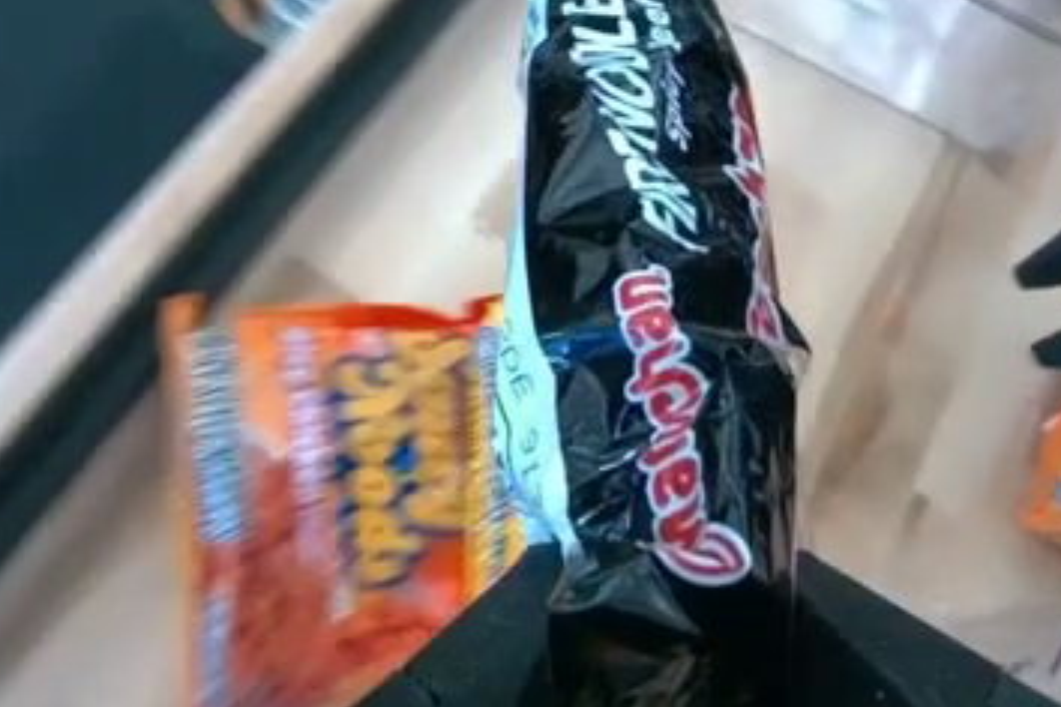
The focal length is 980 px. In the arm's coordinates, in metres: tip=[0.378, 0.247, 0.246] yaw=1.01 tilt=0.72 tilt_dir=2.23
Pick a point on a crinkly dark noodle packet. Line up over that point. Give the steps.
Crinkly dark noodle packet: at (648, 441)
Spot straight below the gripper: (673, 589)
Offset right in the image ≈ -0.008 m
Offset up in the image ≈ 0.011 m
Image right, in the arm's axes = (cos(yaw), sin(yaw)) = (cos(1.01), sin(1.01)) = (0.532, 0.847)
Image up, in the arm's axes = (-sin(yaw), cos(yaw)) = (-0.847, 0.532)
Move = offset right * image right + offset up * image up = -0.008 * (0.532, 0.847) + 0.011 * (-0.847, 0.532) = (-0.014, -0.001) m
Target = tip + move = (0.378, 0.247) + (-0.014, -0.001) = (0.364, 0.246) m
Distance to move = sqrt((-0.014)^2 + (-0.001)^2) = 0.014 m
Lined up to begin with (within 0.02 m)? 0.014 < 0.02, so yes
